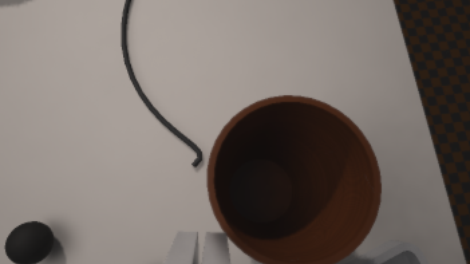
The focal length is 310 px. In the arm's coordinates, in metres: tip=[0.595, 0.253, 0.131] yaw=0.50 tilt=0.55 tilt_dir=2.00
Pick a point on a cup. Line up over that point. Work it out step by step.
Cup: at (293, 182)
Going straight down, the gripper lands at: (208, 233)
Offset right in the image ≈ 0.061 m
Offset up in the image ≈ 0.037 m
Image right, in the arm's axes = (cos(yaw), sin(yaw)) = (cos(0.50), sin(0.50)) = (0.878, 0.479)
Image up, in the arm's axes = (-sin(yaw), cos(yaw)) = (-0.479, 0.878)
Move = offset right × image right + offset up × image up = 0.061 × (0.878, 0.479) + 0.037 × (-0.479, 0.878) = (0.036, 0.062) m
Target = tip + move = (0.595, 0.253) + (0.036, 0.062) = (0.631, 0.315) m
Length of the move = √(0.036² + 0.062²) = 0.072 m
Lined up already (within 0.02 m)? 0.072 ≥ 0.02, so no
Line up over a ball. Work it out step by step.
Ball: at (30, 243)
Going straight down, the gripper lands at: (208, 233)
Offset right in the image ≈ -0.113 m
Offset up in the image ≈ -0.006 m
Image right, in the arm's axes = (cos(yaw), sin(yaw)) = (cos(0.50), sin(0.50)) = (0.878, 0.479)
Image up, in the arm's axes = (-sin(yaw), cos(yaw)) = (-0.479, 0.878)
Move = offset right × image right + offset up × image up = -0.113 × (0.878, 0.479) + (-0.006) × (-0.479, 0.878) = (-0.096, -0.059) m
Target = tip + move = (0.595, 0.253) + (-0.096, -0.059) = (0.499, 0.194) m
Length of the move = √((-0.096)² + (-0.059)²) = 0.113 m
Lined up already (within 0.02 m)? 0.113 ≥ 0.02, so no
